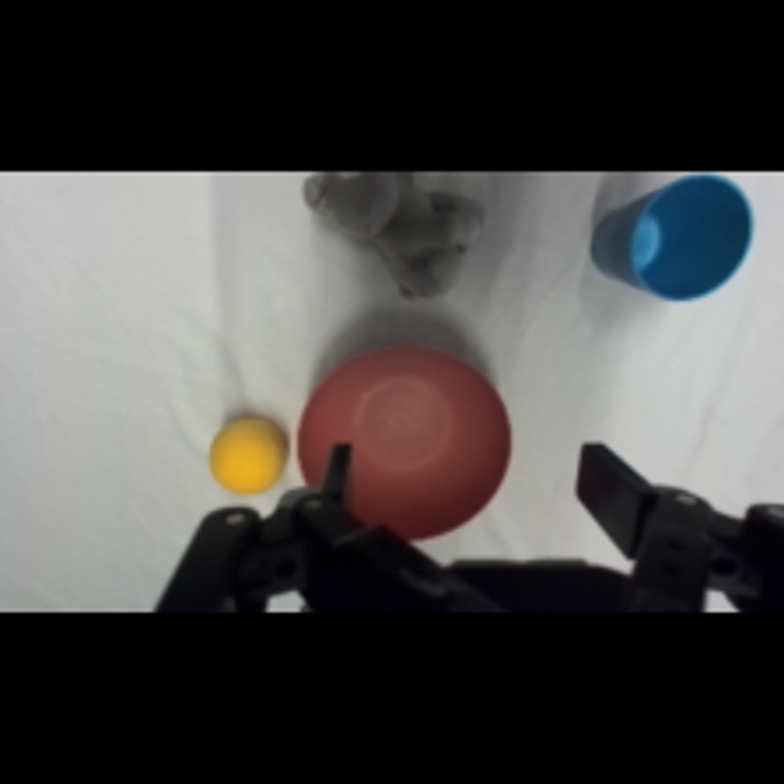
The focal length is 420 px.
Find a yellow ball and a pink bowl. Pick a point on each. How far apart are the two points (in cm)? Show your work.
Yellow ball: at (250, 453), depth ≈ 36.4 cm
Pink bowl: at (404, 439), depth ≈ 41.0 cm
Difference across the image ≈ 13.4 cm
Depth difference = 41.0 - 36.4 = 4.6 cm
Total distance = √(difference across the image² + depth difference²) = √(13.4² + 4.6²) = 14.2 cm
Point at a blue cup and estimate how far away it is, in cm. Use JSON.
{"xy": [677, 236], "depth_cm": 33.5}
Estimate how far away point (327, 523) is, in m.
0.10
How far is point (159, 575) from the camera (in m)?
0.46
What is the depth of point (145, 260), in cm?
36.5
